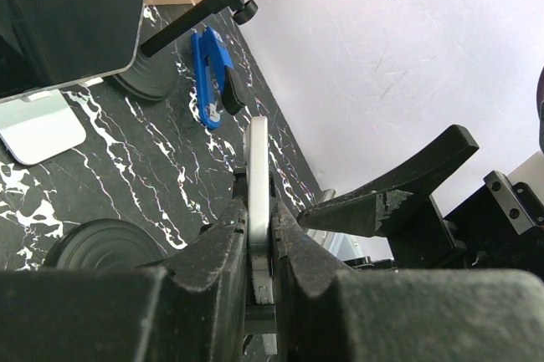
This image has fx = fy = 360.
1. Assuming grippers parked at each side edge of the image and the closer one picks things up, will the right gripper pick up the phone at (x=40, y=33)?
No.
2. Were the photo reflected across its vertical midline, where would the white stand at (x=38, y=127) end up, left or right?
Right.
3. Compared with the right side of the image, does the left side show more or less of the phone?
More.
